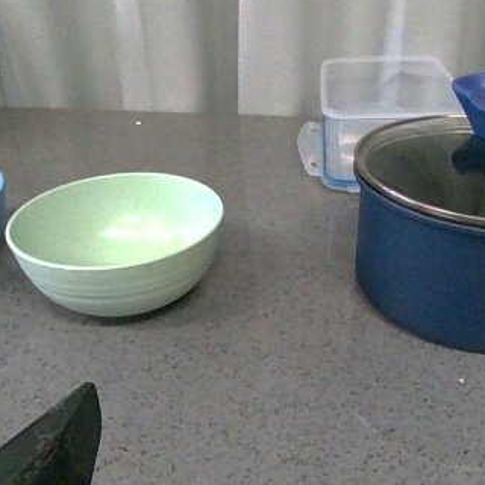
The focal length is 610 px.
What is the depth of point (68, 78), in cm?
75.5
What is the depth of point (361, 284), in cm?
39.2
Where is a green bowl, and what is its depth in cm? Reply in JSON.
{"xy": [109, 243], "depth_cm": 42.8}
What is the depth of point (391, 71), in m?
0.68
